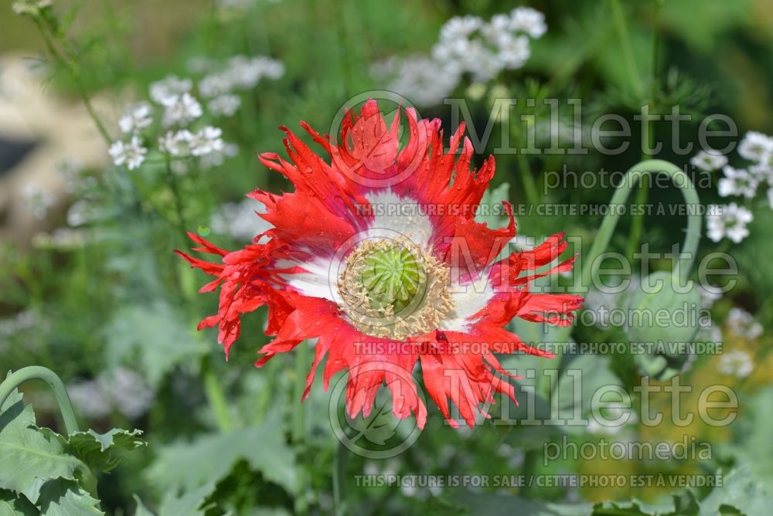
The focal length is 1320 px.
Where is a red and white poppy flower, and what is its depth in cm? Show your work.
Position in the image: (388, 267)
Edge pixels: (190, 236), (570, 323)
Apparent size = sqrt((570 - 190)**2 + (323 - 236)**2) = 390 px
Real size ~ 9.4 cm
Distance = focal length * real size / apparent size = 1320 * 9.4 / 390 = 31.8 cm
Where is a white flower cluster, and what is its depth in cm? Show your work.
Position in the image: (466, 55)
Edge pixels: (389, 87), (543, 21)
Apparent size = sqrt((543 - 389)**2 + (87 - 21)**2) = 168 px
Real size ~ 5.4 cm
Distance = focal length * real size / apparent size = 1320 * 5.4 / 168 = 42.4 cm
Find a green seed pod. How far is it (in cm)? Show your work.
Position in the image: (663, 324)
Edge pixels: (662, 379), (664, 272)
Apparent size = sqrt((664 - 662)**2 + (379 - 272)**2) = 107 px
Real size ~ 2.7 cm
Distance = focal length * real size / apparent size = 1320 * 2.7 / 107 = 33.3 cm
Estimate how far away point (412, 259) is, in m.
0.339
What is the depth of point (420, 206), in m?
0.333
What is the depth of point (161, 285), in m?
0.443
